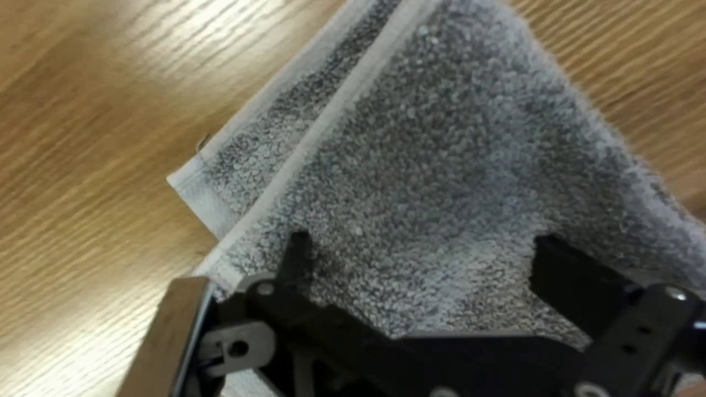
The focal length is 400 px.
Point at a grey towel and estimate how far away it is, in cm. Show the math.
Pixel: (456, 157)
Edge pixels: (219, 156), (659, 179)
Size in pixels = √((659 − 219)² + (179 − 156)²) = 441 px
Physical size ≈ 16.2 cm
Distance = focal length × physical size / size in pixels = 400 × 16.2 / 441 = 14.7 cm
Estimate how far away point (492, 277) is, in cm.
15.8
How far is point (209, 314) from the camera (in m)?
0.10
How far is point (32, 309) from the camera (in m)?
0.20
